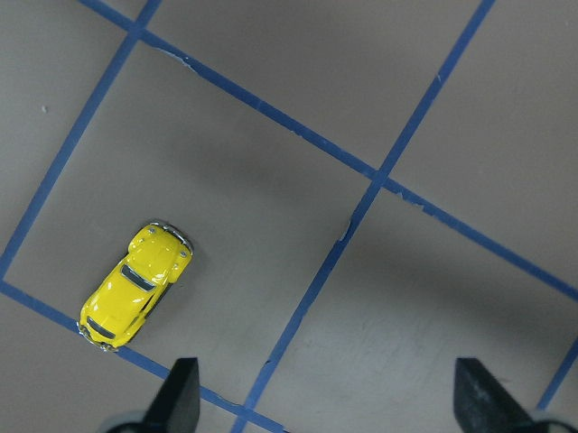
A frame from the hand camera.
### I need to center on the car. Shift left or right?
left

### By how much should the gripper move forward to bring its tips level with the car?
5.7 inches

